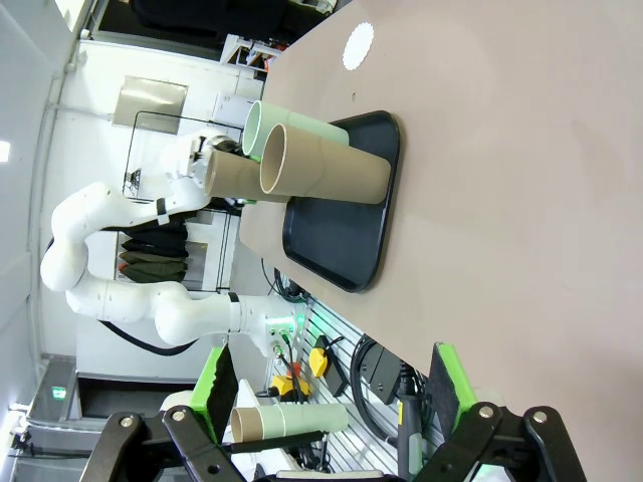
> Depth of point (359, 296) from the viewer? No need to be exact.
52 centimeters
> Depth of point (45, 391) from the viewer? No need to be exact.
302 centimeters
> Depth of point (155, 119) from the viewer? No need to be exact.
366 centimeters
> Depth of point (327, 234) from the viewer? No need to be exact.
62 centimeters
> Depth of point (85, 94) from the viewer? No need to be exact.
324 centimeters
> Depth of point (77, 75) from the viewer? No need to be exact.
313 centimeters
